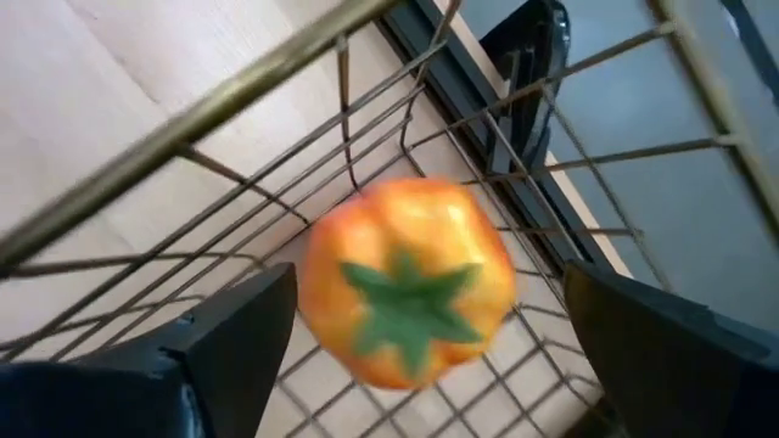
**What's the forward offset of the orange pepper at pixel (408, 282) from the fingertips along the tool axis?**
Approx. 0.6 centimeters.

